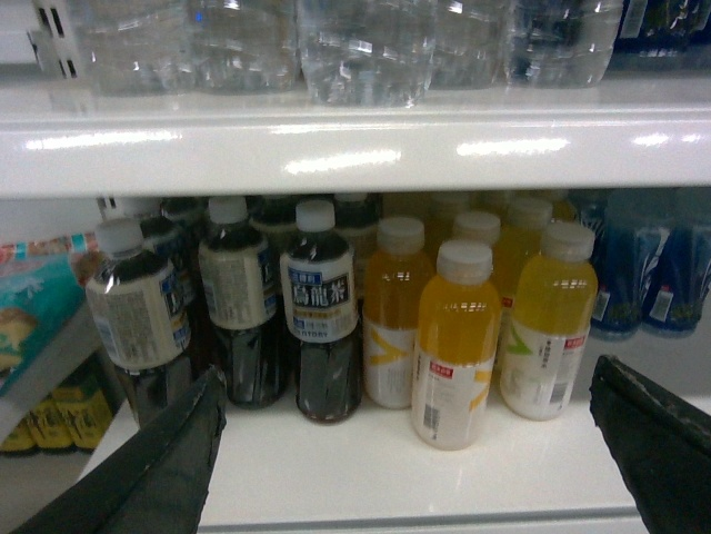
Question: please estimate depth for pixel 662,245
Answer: Approx. 48.3 cm

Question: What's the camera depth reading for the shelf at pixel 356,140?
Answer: Approx. 18.9 cm

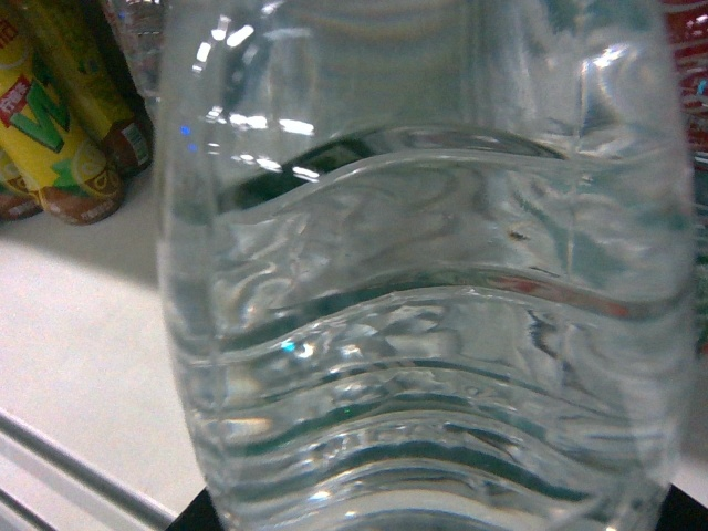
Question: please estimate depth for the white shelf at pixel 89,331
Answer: Approx. 29.0 cm

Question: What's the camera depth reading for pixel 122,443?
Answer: Approx. 22.9 cm

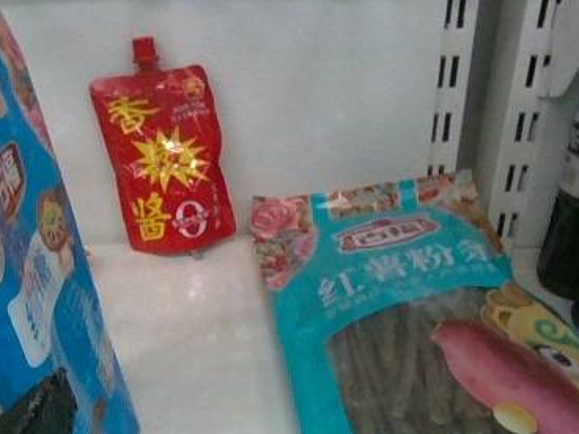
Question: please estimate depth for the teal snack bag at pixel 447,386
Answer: Approx. 33.5 cm

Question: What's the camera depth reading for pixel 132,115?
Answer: Approx. 51.1 cm

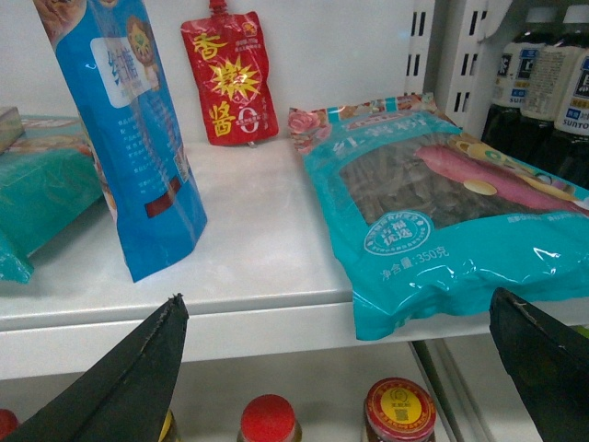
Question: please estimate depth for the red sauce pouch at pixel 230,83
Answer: Approx. 45.6 cm

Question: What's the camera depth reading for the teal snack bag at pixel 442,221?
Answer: Approx. 22.8 cm

